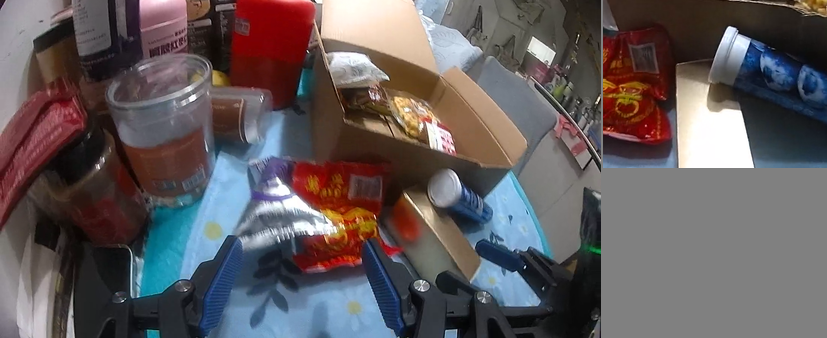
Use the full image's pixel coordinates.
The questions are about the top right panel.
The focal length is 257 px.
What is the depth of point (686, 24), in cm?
15.4
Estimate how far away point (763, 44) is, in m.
0.132
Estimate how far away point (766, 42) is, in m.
0.141
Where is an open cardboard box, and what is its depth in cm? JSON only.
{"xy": [771, 26], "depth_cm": 13.2}
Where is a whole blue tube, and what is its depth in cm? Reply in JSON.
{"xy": [816, 91], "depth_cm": 12.7}
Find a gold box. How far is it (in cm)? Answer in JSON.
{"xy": [715, 143], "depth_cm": 12.3}
